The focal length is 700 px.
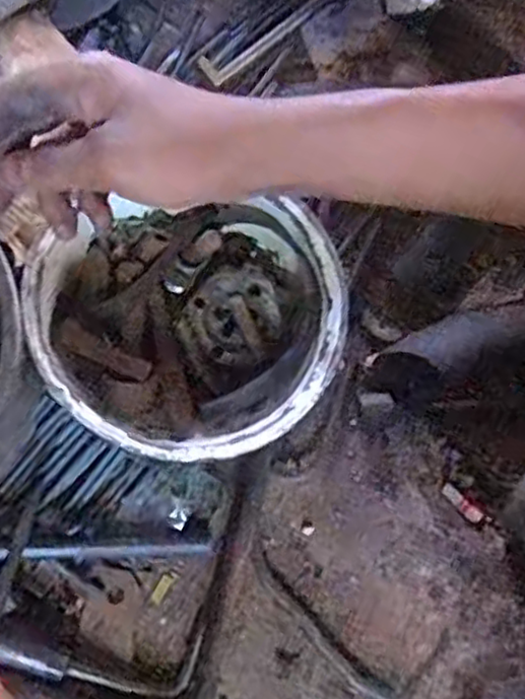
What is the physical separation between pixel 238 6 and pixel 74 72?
0.460 meters

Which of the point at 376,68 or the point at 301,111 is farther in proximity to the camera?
the point at 376,68

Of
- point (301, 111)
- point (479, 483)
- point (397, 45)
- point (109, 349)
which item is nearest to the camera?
point (301, 111)

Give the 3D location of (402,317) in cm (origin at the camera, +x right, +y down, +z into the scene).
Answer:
(11.8, -3.1, 60.6)

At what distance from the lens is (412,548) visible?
1.840ft

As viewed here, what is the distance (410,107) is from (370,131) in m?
0.020

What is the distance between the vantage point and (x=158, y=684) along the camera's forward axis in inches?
20.43

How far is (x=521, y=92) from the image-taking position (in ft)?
0.984

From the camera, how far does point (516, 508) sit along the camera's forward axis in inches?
22.35

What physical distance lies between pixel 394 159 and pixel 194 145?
0.091 meters

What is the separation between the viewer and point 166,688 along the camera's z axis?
51.9cm

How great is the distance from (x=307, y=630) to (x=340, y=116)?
381 mm

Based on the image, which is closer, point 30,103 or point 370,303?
point 30,103

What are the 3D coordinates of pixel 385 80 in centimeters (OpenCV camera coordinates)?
(12.4, -27.3, 68.7)

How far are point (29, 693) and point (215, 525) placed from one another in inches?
6.31

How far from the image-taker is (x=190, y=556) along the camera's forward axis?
0.540m

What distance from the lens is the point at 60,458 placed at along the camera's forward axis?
54.5cm

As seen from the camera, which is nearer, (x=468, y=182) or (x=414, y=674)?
(x=468, y=182)

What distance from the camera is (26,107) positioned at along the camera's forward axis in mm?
301

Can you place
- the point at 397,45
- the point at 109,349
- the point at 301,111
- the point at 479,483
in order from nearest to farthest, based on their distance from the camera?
the point at 301,111 < the point at 109,349 < the point at 479,483 < the point at 397,45

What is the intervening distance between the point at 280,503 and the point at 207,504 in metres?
0.056

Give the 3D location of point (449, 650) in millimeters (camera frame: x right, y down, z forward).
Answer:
(132, 210, 546)

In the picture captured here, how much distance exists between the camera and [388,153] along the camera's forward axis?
1.016 ft
